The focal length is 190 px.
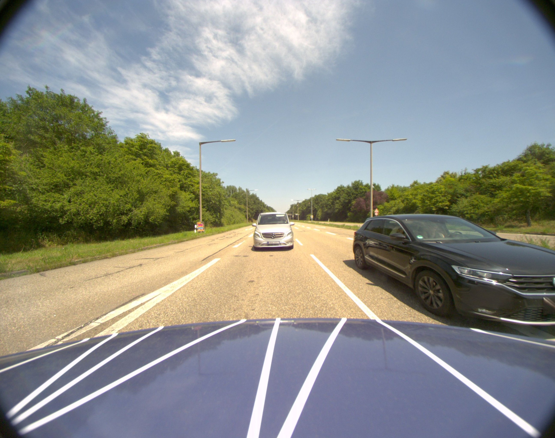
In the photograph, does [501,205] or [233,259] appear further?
[501,205]

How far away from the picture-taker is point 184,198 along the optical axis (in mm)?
21388

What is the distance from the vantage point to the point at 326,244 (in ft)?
37.5

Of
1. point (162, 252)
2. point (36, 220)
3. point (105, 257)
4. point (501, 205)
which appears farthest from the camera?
point (501, 205)

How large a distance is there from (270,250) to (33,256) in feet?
34.1

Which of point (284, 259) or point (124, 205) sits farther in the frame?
point (124, 205)

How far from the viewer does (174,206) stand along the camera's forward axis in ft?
64.9

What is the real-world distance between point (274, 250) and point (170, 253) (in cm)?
514

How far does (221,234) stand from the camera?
2012cm

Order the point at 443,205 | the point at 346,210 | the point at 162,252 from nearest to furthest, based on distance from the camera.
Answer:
the point at 162,252, the point at 443,205, the point at 346,210

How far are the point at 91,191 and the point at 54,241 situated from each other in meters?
3.55

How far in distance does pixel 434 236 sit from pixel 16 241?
59.0ft

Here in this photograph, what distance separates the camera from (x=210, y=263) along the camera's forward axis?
7398 millimetres

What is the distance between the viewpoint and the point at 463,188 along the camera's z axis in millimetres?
28241

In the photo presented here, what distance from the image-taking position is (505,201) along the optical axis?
19.6m

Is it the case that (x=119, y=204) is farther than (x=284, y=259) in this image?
Yes

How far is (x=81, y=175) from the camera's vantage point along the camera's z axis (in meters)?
12.7

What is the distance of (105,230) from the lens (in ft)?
47.7

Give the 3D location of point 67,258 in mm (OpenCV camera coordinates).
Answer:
(-7810, 1378, 7217)

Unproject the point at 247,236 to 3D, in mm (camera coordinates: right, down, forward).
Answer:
(-2868, 1387, 17973)

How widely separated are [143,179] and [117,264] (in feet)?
37.9

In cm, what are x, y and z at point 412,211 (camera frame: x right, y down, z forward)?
(2493, -181, 3637)

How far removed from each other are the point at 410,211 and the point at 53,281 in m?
44.1
